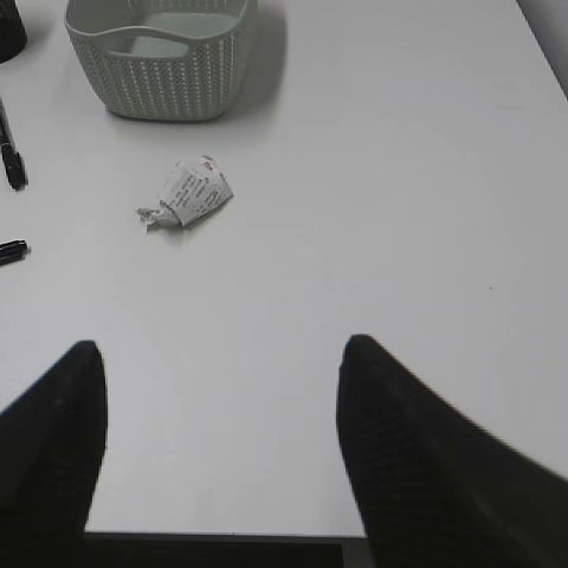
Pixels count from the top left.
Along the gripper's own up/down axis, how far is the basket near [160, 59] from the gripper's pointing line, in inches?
up: 1.1
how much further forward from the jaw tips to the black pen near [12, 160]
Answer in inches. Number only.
15.0
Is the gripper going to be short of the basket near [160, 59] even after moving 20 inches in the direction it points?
No.
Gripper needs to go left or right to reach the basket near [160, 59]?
left
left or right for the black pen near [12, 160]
left
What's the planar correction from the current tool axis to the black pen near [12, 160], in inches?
left: 6.6; down: 2.0
